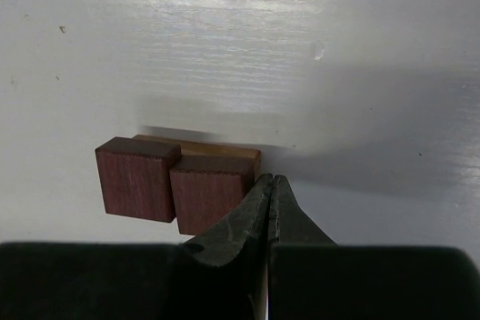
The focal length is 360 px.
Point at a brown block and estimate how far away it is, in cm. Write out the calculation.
Pixel: (132, 165)
Edges: (132, 216), (139, 140)
Span in the image = sqrt((139 - 132)^2 + (216 - 140)^2) = 76 px
Real span: about 3.1 cm
Distance from the camera = focal length * real span / span in the image = 360 * 3.1 / 76 = 14.7 cm
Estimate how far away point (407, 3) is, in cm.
12.5
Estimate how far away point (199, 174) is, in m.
0.13
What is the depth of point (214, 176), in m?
0.13
